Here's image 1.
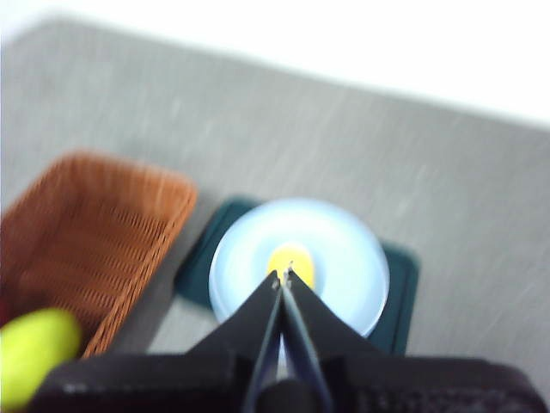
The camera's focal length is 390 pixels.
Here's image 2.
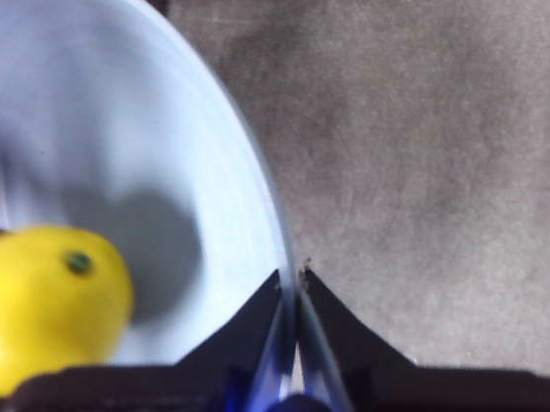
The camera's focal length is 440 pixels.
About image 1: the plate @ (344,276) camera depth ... 46 cm.
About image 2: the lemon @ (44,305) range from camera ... 15 cm.
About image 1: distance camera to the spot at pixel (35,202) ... 45 cm.
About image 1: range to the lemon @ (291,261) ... 41 cm.
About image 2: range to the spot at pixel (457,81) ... 22 cm.
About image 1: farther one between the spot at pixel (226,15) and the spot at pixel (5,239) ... The spot at pixel (226,15).
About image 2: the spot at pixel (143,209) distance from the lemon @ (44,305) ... 5 cm.
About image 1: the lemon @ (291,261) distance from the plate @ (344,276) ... 8 cm.
